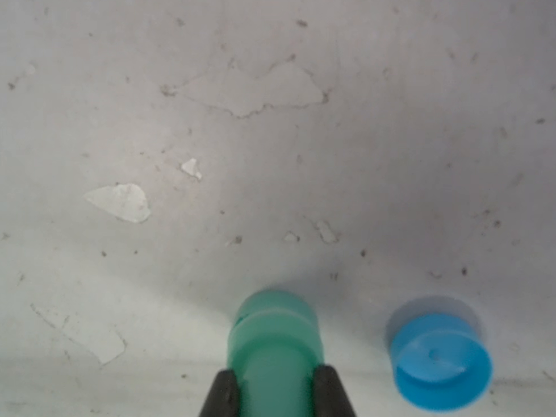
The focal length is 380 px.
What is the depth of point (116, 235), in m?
0.11
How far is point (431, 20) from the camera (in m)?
0.09
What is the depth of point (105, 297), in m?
0.12
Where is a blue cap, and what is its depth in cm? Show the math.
Pixel: (440, 355)
Endpoints: (433, 314), (449, 410)
Span in pixels = sqrt((449 - 433)^2 + (410 - 314)^2) = 97 px
Actual span: about 2.7 cm
Depth = focal length * actual span / span in pixels = 380 * 2.7 / 97 = 10.6 cm
